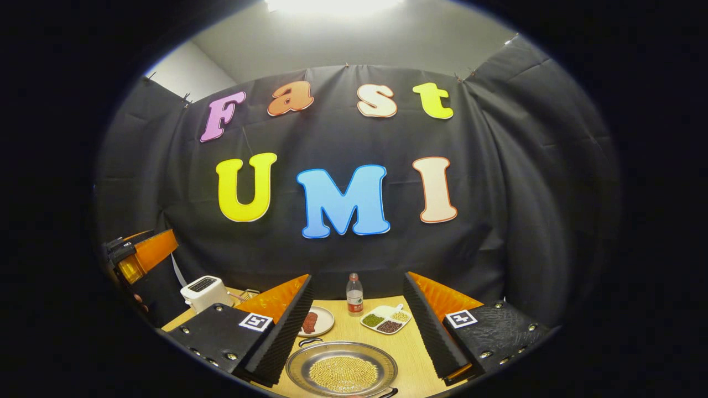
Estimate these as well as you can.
**Checking: how far is the spot at <344, 155> from my camera right now, in mm? Return JSON.**
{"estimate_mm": 703}

**What is the depth value of the spot at <342, 162>, in mm? Return JSON.**
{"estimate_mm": 702}

**how far away is the spot at <215, 192> from the camera in this shot
Answer in mm. Return JSON.**
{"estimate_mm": 632}

**What's the camera depth reading for the spot at <253, 125>, in mm? Return JSON.**
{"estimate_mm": 674}

